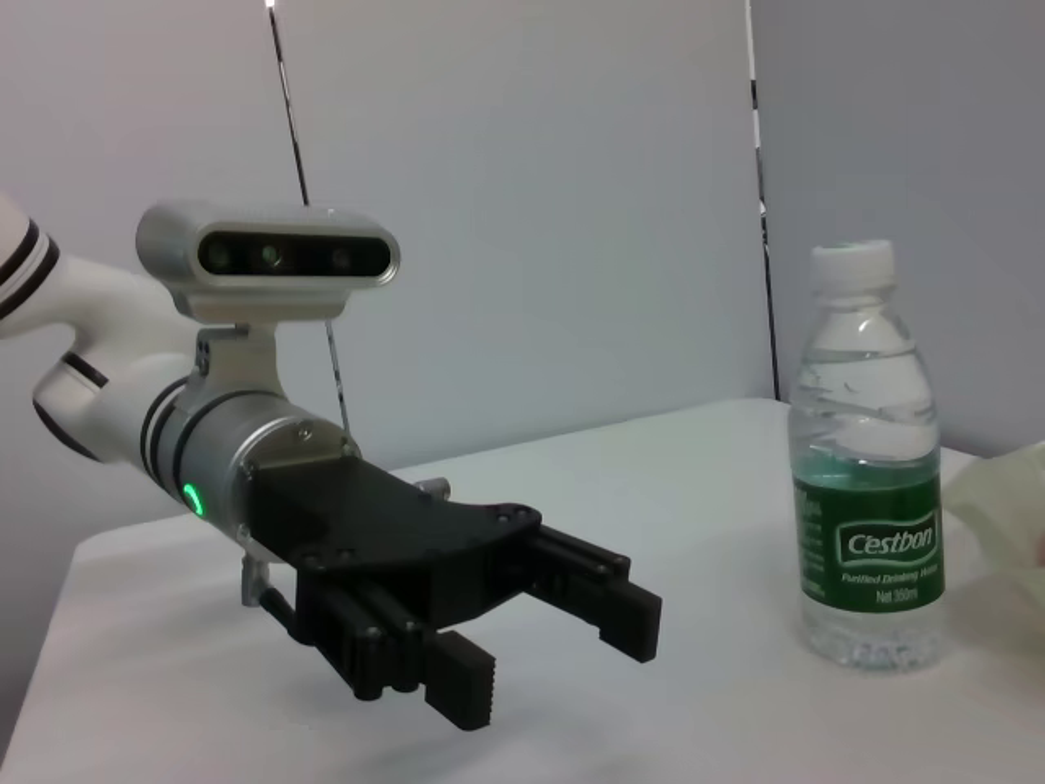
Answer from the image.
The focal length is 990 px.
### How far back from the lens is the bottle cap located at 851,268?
38.7 cm.

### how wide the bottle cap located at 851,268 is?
2.0 cm.

